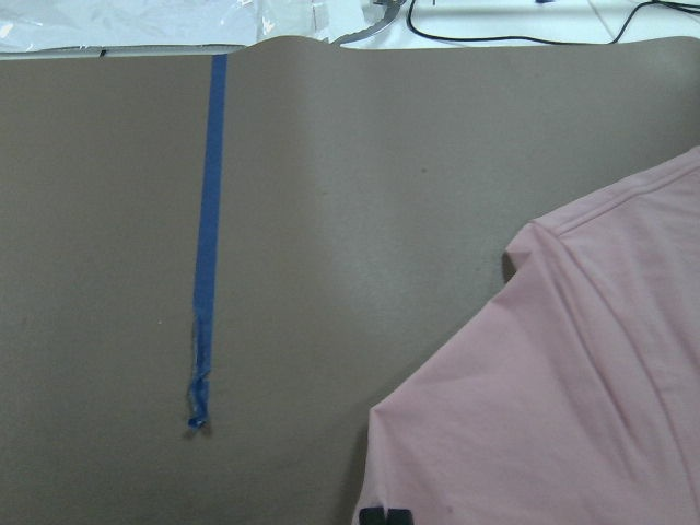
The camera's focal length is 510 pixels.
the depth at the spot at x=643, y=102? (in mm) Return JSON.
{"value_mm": 341}
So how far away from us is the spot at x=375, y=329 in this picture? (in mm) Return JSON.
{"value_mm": 239}
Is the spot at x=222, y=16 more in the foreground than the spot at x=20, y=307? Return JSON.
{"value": false}
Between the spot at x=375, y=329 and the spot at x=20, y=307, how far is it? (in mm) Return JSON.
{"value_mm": 166}
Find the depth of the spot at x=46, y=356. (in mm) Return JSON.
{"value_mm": 224}
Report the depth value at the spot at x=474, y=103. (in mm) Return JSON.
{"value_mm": 332}
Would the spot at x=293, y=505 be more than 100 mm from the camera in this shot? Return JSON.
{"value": true}
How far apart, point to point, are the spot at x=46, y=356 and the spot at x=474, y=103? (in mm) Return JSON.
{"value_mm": 281}
